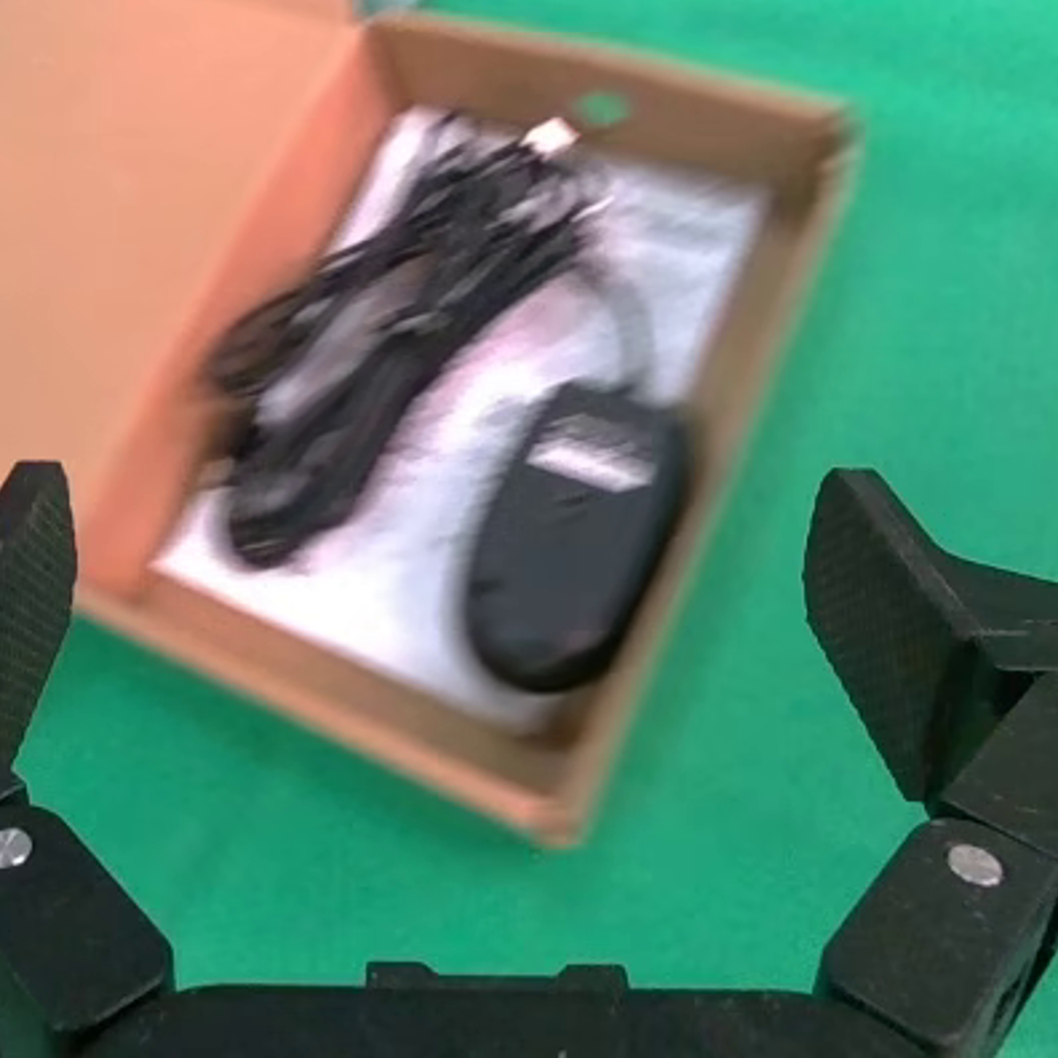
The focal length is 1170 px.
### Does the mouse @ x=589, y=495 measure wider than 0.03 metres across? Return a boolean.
true

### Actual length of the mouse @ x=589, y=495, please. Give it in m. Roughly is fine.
My estimate is 0.10 metres.

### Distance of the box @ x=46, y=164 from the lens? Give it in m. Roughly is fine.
Roughly 0.48 metres from the viewpoint.

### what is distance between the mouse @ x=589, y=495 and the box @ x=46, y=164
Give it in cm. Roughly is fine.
Roughly 27 centimetres.

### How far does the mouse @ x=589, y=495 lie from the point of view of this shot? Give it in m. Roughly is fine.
Maybe 0.35 metres.

